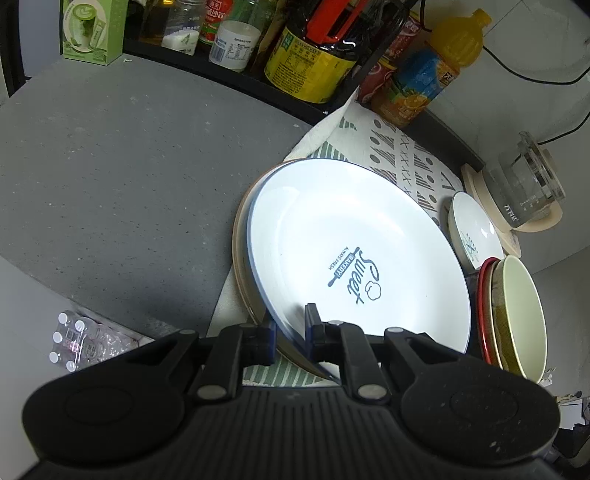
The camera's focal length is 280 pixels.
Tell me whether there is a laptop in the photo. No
Which object, the surface at (208, 284) or the surface at (405, 232), has more distance to the camera? Return JSON. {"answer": "surface at (405, 232)"}
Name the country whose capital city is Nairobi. Kenya
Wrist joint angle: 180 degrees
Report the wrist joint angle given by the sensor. The wrist joint angle is 180 degrees.
Which is further into the scene, the surface at (226, 307) or the surface at (197, 70)? Return JSON. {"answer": "surface at (197, 70)"}
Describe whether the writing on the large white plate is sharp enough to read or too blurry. Sharp enough to read
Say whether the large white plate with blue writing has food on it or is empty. Empty
Of the surface at (202, 384) and the grey counter at (111, 166), which one is farther from the camera? Return JSON. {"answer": "grey counter at (111, 166)"}
